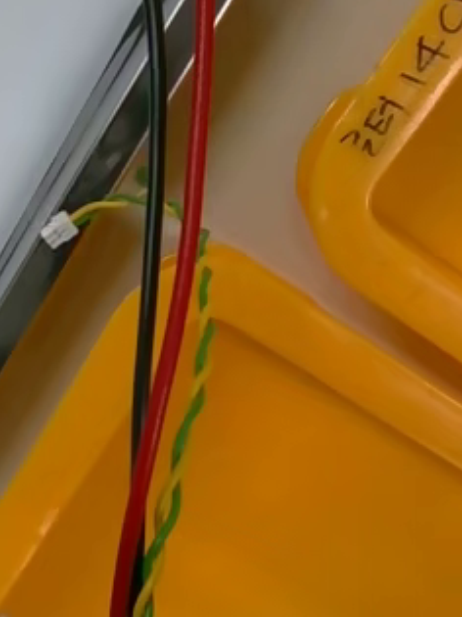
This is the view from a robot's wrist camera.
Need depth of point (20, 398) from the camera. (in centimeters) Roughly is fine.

26

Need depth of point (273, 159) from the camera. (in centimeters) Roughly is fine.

25

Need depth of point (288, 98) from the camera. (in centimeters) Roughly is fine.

25

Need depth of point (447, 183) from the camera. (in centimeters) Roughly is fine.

25

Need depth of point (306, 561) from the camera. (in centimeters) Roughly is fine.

28

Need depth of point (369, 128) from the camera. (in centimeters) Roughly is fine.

18

